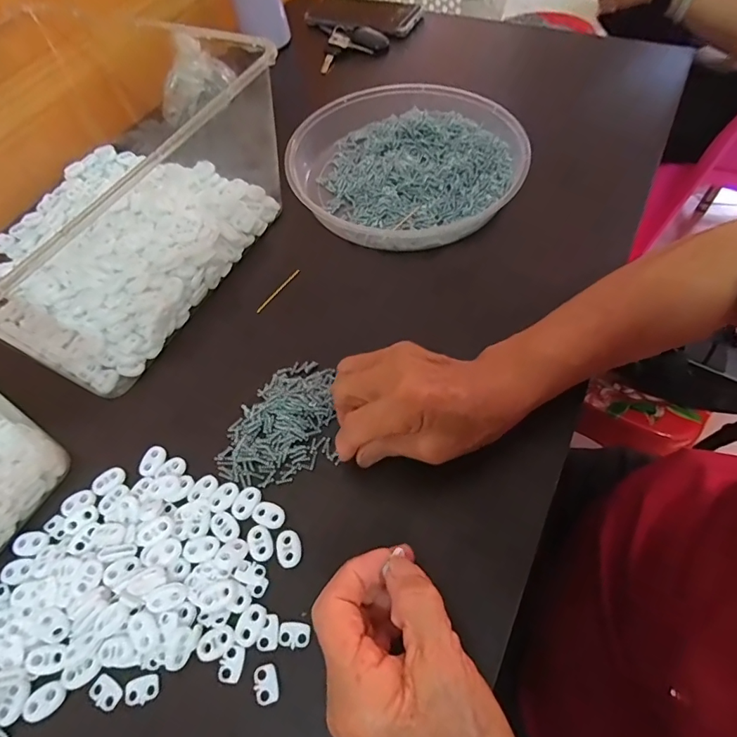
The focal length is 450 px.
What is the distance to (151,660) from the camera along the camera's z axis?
10.31 inches

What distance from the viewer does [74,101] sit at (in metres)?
0.50

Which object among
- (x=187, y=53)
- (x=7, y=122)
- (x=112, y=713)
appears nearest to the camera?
(x=112, y=713)

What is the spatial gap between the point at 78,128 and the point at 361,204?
13.66 inches

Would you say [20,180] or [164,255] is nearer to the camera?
[164,255]

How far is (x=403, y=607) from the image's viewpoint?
0.671 feet

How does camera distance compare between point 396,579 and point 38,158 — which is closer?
point 396,579

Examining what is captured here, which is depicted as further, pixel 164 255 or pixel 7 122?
pixel 7 122

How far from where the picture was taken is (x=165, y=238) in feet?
1.31

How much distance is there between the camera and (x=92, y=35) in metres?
0.50

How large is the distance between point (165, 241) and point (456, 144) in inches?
12.21

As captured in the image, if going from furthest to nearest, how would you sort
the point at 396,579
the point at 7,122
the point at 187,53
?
1. the point at 187,53
2. the point at 7,122
3. the point at 396,579

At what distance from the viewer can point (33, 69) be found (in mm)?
463

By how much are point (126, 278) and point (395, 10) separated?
0.60m

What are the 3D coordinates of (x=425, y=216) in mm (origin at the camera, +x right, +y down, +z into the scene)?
(56, -148, 440)

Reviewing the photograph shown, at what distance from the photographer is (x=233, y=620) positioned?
0.896 ft

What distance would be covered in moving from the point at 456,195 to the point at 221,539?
1.196ft

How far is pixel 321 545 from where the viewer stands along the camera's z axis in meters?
0.30

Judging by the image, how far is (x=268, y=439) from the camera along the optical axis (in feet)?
1.09

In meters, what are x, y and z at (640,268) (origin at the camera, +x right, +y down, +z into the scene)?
(0.181, -0.066, 0.302)

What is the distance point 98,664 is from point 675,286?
1.363 feet

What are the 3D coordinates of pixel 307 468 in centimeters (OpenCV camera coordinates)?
(-4.3, 7.1, 32.2)

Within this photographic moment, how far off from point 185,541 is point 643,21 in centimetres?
101.3
